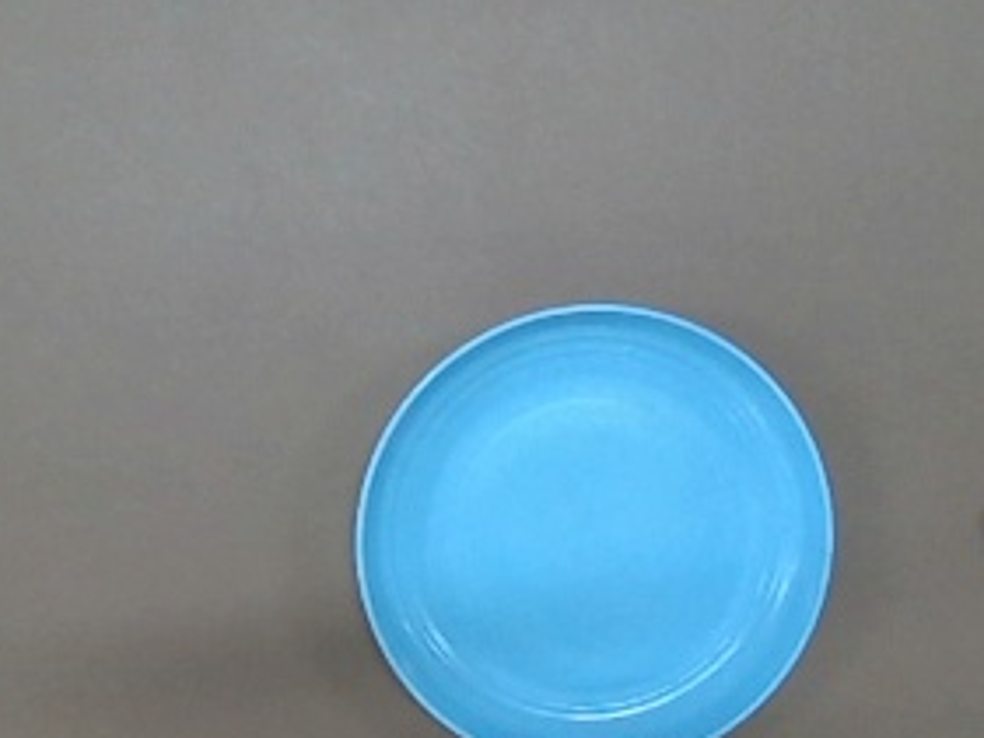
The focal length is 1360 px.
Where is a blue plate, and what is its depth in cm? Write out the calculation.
Location: (597, 515)
Edge pixels: (358, 538), (831, 538)
Size in pixels = 831 - 358 = 473 px
Real size ≈ 19.6 cm
Depth = focal length * real size / size in pixels = 1360 * 19.6 / 473 = 56.4 cm
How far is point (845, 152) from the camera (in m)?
0.563
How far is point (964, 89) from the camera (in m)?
0.559
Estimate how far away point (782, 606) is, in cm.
57.3
